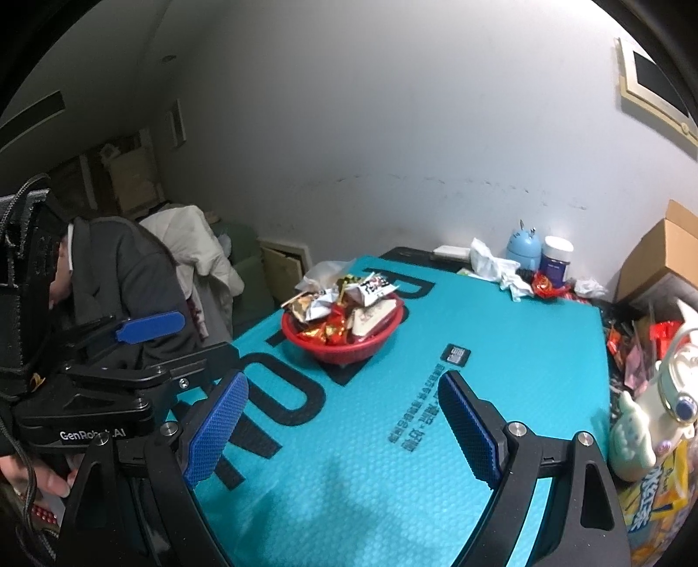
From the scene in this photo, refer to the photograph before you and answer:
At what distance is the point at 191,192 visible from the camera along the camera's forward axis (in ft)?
5.917

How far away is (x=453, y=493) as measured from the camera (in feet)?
0.644

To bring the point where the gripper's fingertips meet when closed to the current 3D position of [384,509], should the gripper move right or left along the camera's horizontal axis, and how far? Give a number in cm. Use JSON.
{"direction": "right", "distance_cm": 3.7}

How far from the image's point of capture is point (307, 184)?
0.915 metres

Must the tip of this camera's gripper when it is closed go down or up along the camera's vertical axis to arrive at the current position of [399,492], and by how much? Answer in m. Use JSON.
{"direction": "down", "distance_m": 0.156}

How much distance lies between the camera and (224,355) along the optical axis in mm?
133

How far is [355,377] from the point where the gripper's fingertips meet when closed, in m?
0.238

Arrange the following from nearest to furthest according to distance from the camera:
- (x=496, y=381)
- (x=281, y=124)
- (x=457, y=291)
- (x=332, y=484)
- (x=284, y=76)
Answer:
(x=332, y=484), (x=496, y=381), (x=457, y=291), (x=284, y=76), (x=281, y=124)

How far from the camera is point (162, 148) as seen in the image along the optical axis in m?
1.918

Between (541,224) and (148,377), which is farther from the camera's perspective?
(541,224)

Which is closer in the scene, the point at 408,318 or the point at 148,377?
the point at 148,377

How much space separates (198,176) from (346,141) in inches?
56.14

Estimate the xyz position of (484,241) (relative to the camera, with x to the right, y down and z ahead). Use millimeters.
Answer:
(343, -137, 584)

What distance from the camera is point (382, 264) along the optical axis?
639mm

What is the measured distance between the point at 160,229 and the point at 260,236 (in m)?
0.641

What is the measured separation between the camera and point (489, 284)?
495 millimetres

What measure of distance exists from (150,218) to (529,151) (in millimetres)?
1106

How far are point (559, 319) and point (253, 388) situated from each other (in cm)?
52.4

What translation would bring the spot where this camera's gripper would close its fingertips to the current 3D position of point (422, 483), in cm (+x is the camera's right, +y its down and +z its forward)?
(7.7, 15.0, 8.4)

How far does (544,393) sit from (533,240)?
0.335 meters

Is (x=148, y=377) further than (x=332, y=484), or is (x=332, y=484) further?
(x=332, y=484)

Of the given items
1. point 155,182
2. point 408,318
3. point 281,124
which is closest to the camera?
point 408,318

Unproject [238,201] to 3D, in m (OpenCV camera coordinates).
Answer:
(-0.577, -0.524, 1.321)

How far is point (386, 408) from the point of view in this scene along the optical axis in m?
0.304

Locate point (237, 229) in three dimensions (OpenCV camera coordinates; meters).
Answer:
(-0.557, -0.354, 1.290)

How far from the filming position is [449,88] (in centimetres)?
44.2

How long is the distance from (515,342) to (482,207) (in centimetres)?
34.9
